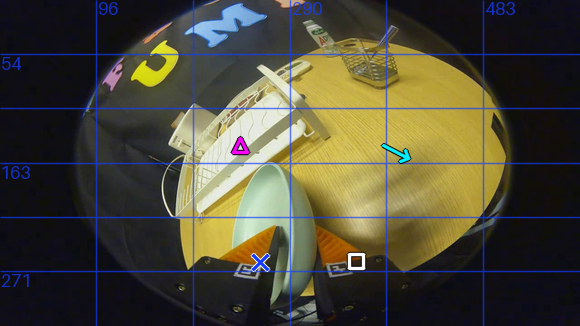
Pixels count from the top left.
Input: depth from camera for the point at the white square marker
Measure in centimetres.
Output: It's 6 centimetres away.
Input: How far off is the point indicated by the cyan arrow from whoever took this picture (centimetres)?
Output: Close to 13 centimetres.
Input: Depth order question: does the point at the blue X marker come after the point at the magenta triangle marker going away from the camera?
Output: No
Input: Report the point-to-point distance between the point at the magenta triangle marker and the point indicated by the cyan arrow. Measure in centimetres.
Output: They're about 35 centimetres apart.
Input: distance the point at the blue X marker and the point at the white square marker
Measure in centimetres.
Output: Looks like 6 centimetres.
